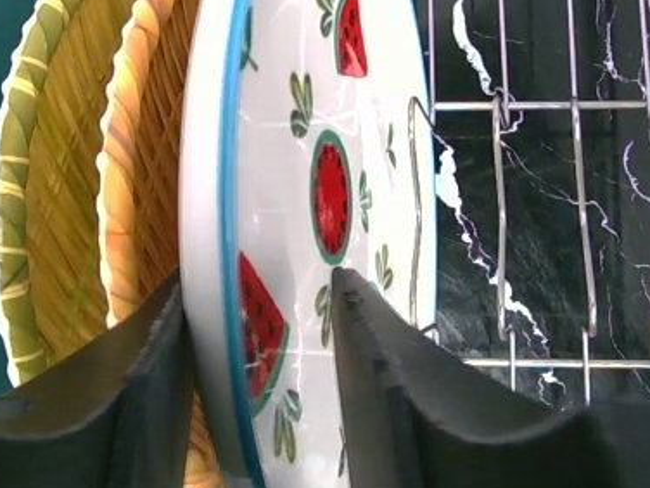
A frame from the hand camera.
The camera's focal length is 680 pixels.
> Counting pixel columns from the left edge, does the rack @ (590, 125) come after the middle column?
Yes
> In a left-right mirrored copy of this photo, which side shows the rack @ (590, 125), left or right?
Left
